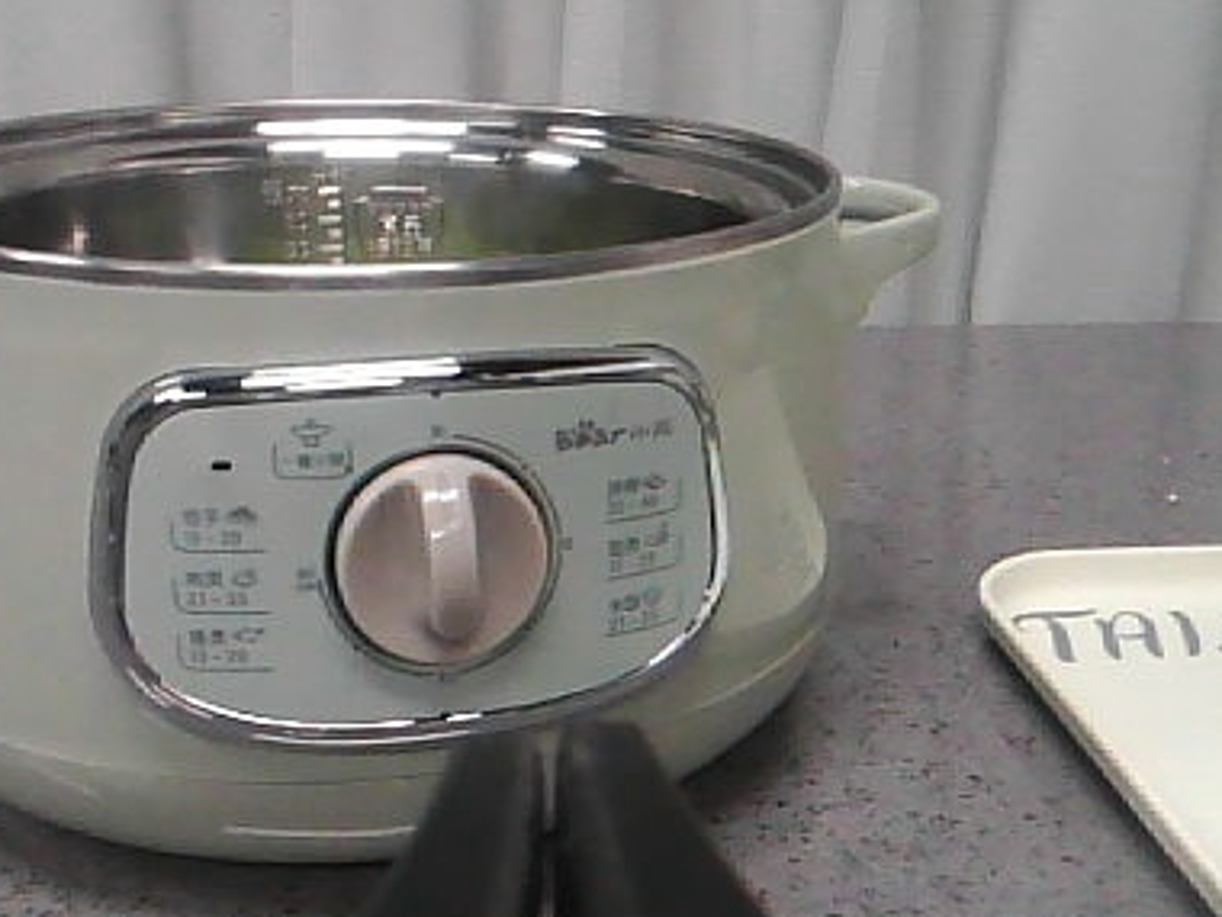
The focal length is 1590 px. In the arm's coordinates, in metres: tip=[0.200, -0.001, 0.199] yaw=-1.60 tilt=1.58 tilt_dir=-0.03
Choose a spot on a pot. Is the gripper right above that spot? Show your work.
Pot: pixel (297, 452)
Where the gripper would land: below the image
Error right in the image ≈ -0.039 m
Error up in the image ≈ 0.161 m
Image right, in the arm's axes = (cos(yaw), sin(yaw)) = (cos(-1.60), sin(-1.60)) = (-0.029, -1.000)
Image up, in the arm's axes = (-sin(yaw), cos(yaw)) = (1.000, -0.029)
Move = error right × image right + error up × image up = -0.039 × (-0.029, -1.000) + 0.161 × (1.000, -0.029) = (0.162, 0.034) m
New position = tip + move = (0.200, -0.001) + (0.162, 0.034) = (0.362, 0.033) m
Length of the move = √(0.162² + 0.034²) = 0.166 m
Lined up (within 0.02 m)? 0.166 ≥ 0.02, so no
